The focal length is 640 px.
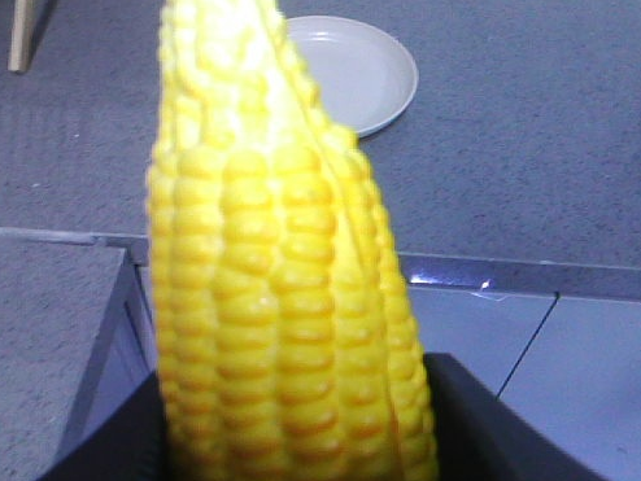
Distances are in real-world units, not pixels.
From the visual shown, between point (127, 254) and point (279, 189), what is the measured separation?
536 millimetres

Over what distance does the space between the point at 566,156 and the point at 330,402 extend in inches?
25.68

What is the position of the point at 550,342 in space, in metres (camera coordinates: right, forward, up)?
(0.253, 0.713, -0.113)

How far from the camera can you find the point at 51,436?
479mm

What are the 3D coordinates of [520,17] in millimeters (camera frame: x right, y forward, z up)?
(257, 833, 287)

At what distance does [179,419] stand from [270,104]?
49 millimetres

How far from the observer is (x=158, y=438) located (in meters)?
0.09

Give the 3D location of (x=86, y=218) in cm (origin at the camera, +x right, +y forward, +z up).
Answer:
(-22.1, 59.8, 2.1)

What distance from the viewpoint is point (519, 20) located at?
32.62 inches

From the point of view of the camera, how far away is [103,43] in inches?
29.63

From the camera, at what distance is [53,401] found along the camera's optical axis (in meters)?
0.50

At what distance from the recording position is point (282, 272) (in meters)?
0.09

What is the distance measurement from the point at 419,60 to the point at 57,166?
16.65 inches

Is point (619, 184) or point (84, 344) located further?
point (619, 184)

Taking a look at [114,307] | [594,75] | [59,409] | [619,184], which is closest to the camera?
[59,409]

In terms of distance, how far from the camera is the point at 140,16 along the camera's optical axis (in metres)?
0.80

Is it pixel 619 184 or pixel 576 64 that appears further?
pixel 576 64

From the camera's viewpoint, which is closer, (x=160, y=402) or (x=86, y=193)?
(x=160, y=402)

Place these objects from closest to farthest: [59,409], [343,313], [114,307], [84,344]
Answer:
1. [343,313]
2. [59,409]
3. [84,344]
4. [114,307]

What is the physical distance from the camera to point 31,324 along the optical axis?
539 millimetres

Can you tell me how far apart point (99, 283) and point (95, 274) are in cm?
1.1

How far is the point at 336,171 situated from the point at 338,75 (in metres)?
0.66

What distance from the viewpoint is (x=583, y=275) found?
2.011ft
